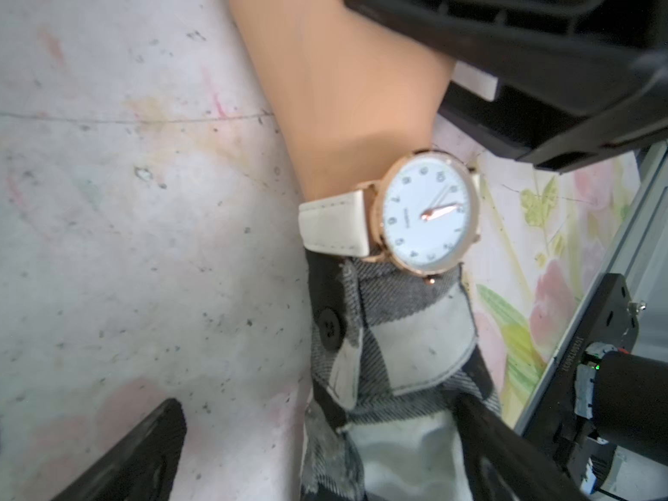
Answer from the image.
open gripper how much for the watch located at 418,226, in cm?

3 cm

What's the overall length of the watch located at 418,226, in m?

0.04 m

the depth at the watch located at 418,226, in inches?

3 in

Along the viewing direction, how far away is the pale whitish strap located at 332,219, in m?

0.09 m

